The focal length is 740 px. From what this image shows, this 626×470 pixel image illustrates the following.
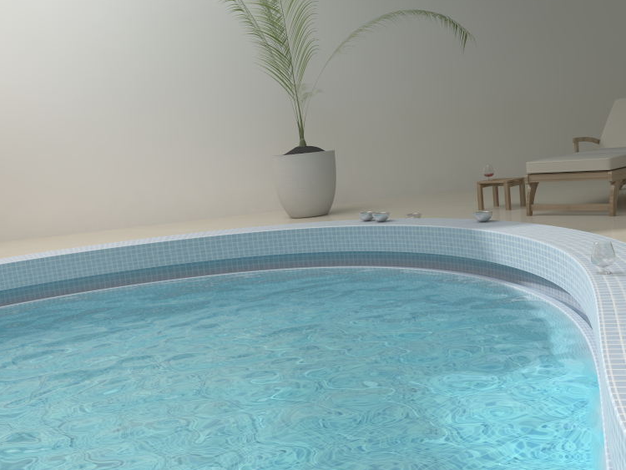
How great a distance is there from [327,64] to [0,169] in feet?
12.3

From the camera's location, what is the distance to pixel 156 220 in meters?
8.44

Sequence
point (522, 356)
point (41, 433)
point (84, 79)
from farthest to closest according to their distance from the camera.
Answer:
1. point (84, 79)
2. point (522, 356)
3. point (41, 433)

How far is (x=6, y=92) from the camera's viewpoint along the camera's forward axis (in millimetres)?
8132

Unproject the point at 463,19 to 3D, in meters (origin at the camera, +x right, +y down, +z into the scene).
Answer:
(1.73, -2.47, 8.51)

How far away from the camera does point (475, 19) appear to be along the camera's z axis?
852 cm

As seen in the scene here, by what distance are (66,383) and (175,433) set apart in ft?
3.42

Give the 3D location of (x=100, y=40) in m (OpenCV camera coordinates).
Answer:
(-2.28, -2.09, 8.16)

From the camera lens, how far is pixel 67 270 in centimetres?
595

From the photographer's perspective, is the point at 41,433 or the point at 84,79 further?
the point at 84,79

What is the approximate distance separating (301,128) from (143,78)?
1.98 metres

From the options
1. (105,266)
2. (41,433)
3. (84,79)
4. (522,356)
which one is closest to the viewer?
(41,433)

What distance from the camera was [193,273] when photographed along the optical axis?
6252 mm

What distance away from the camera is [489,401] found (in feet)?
8.94

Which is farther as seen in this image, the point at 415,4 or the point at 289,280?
the point at 415,4

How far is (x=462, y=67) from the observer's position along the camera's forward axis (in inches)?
338

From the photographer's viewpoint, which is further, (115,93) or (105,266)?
(115,93)

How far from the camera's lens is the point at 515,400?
107 inches

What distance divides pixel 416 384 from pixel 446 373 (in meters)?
0.17

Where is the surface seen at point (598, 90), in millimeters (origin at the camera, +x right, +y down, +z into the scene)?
(3413, -1724, 8764)

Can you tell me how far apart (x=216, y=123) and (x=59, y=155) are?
1.74 metres

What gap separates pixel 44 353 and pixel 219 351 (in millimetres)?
1084

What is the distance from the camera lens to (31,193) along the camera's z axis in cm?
828
